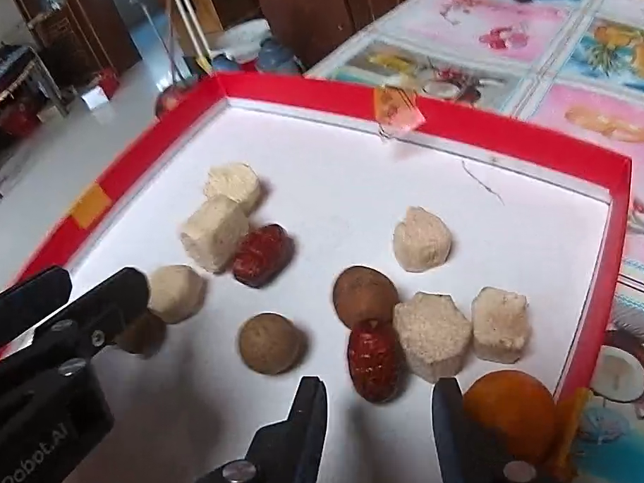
Q1. Is more or less of the orange near <507, 402> found on the photo's left half than on its right half?
A: less
B: more
A1. A

Q2. Would a block dropped immediately to the image-left of the wrinkled red date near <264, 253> crowd the space between the wrinkled red date and the orange near <507, 402>?
A: yes
B: no
A2. B

Q3. Reading the photo row by row from the bottom, which of the orange near <507, 402> or the wrinkled red date would you reach first?
A: the orange
B: the wrinkled red date
A3. A

Q4. If the picture were mirrored top-to-bottom, would the orange near <507, 402> then sit nearer the top edge than the wrinkled red date?
A: yes
B: no
A4. A

